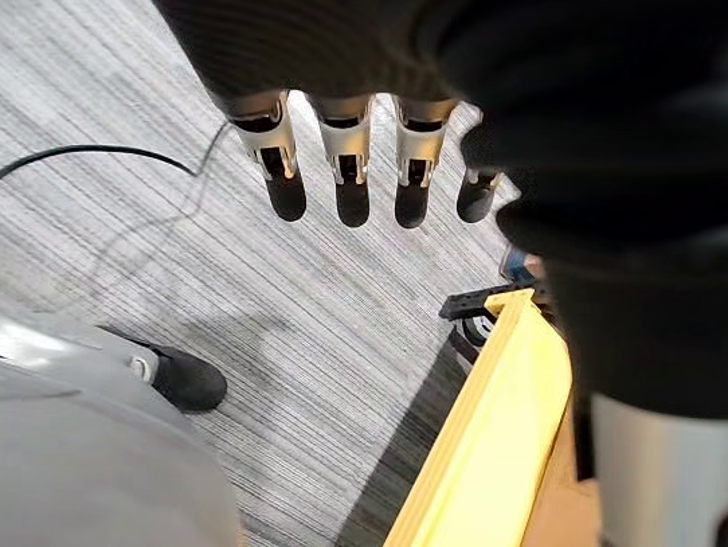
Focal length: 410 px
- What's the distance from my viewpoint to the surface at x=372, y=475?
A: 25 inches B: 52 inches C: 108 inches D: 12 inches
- A
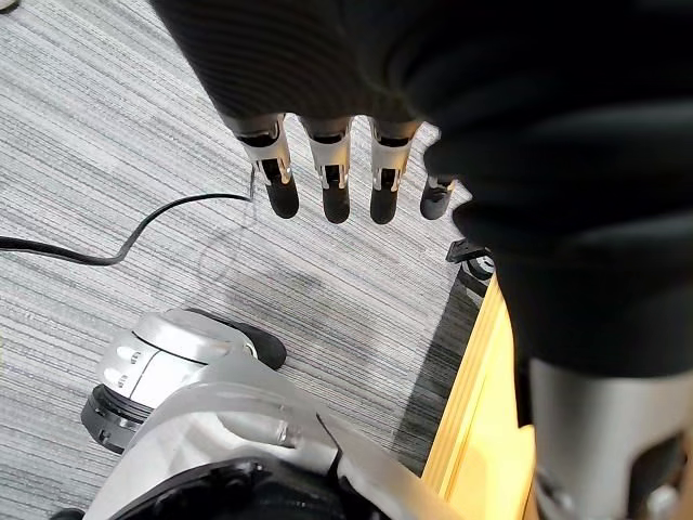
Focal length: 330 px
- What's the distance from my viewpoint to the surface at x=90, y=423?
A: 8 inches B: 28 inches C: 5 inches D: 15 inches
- A
